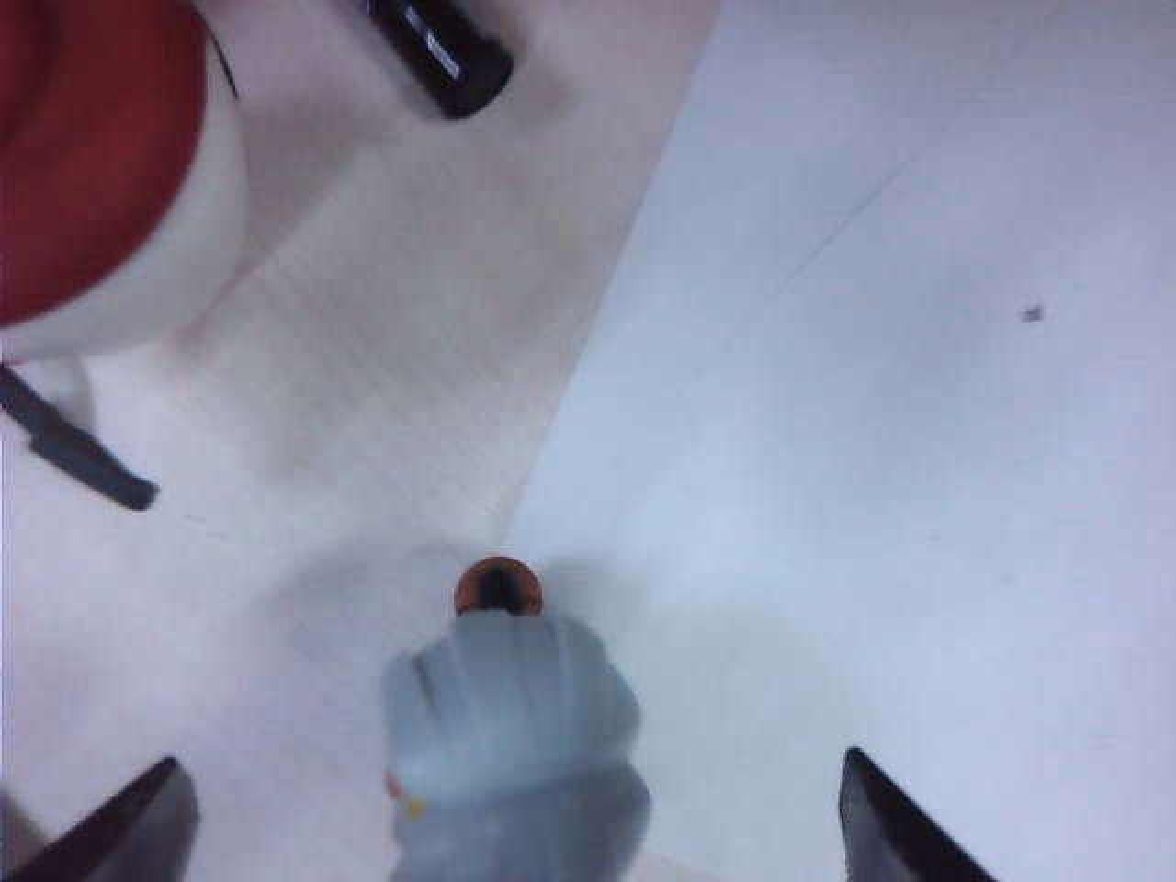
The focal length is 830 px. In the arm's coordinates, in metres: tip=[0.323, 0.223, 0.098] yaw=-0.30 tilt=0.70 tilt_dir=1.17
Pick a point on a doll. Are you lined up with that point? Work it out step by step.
Doll: pixel (515, 754)
Going straight down, the gripper lands at: (521, 753)
Offset right in the picture ≈ -0.001 m
Offset up in the picture ≈ 0.000 m
Picture right, in the arm's axes = (cos(yaw), sin(yaw)) = (cos(-0.30), sin(-0.30)) = (0.955, -0.296)
Picture up, in the arm's axes = (-sin(yaw), cos(yaw)) = (0.296, 0.955)
Move = offset right · picture right + offset up · picture up = -0.001 · (0.955, -0.296) + 0.000 · (0.296, 0.955) = (-0.001, 0.000) m
Target = tip + move = (0.323, 0.223) + (-0.001, 0.000) = (0.322, 0.223) m
Distance to move = √((-0.001)² + 0.000²) = 0.001 m
Lined up (within 0.02 m)? 0.001 < 0.02, so yes
